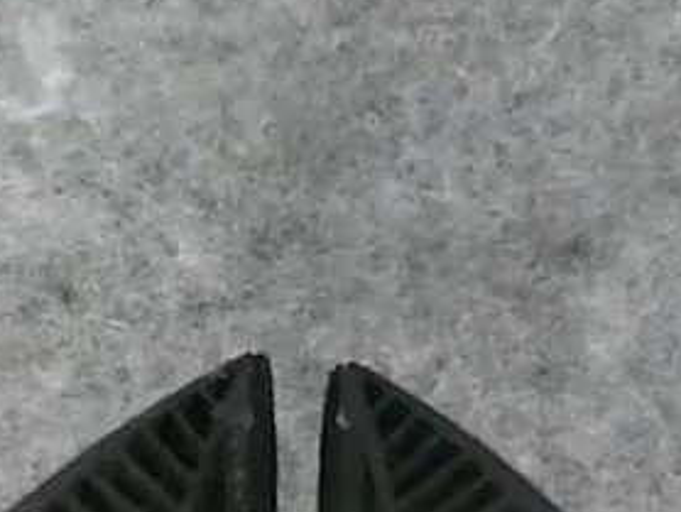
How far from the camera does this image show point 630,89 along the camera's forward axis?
0.469 feet

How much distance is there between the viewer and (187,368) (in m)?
0.15

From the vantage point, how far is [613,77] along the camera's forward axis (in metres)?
0.14

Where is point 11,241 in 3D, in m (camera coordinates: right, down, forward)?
(-0.043, -0.002, 0.145)

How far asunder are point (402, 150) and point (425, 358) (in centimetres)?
2.8

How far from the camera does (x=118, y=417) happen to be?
5.86 inches

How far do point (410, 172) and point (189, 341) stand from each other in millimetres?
37

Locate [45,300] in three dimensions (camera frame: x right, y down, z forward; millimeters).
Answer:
(-39, 6, 146)

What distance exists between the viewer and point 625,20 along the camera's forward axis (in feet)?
0.47

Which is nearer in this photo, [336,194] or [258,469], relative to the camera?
[258,469]

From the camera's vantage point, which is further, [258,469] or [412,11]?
[412,11]

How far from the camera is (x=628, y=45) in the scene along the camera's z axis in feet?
0.47

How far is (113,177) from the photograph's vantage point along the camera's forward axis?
144 millimetres

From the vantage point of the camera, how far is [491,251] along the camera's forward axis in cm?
14.5

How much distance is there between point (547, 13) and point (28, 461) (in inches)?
3.55

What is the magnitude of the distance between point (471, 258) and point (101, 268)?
48 millimetres

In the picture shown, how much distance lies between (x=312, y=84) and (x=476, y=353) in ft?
0.14

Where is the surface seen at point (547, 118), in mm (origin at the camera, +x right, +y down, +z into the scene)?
(27, -18, 143)

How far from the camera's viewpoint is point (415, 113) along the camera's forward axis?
5.62 inches

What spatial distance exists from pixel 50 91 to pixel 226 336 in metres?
0.04
